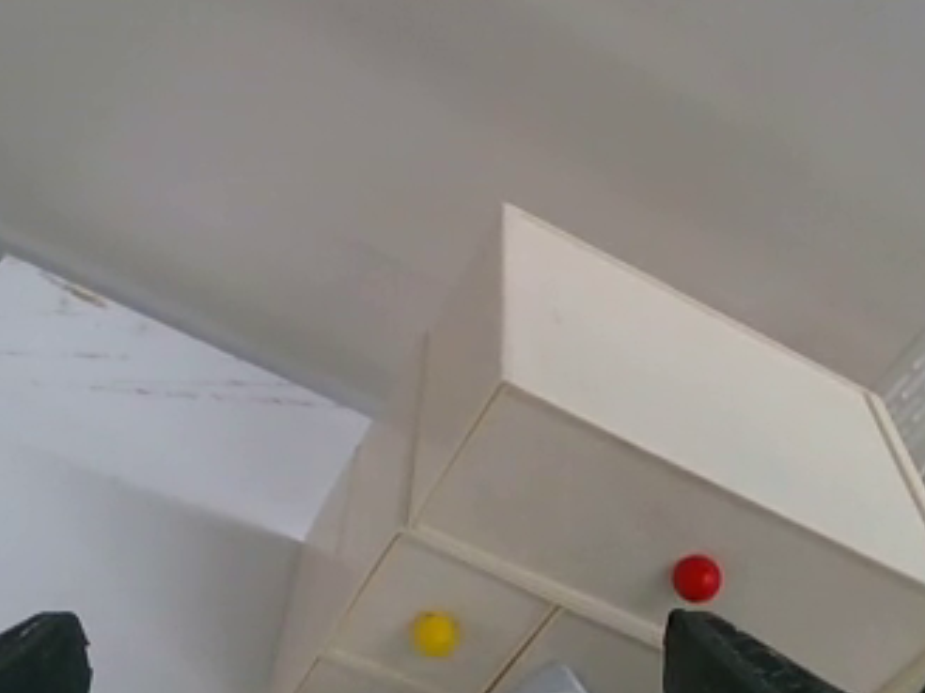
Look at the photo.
Prompt: Depth estimate for the yellow knob at pixel x=438, y=632, please.
Response: 18.3in

Prompt: The yellow knob at pixel x=438, y=632, left or right of the fingertips, and how much?
Response: 0.7in right

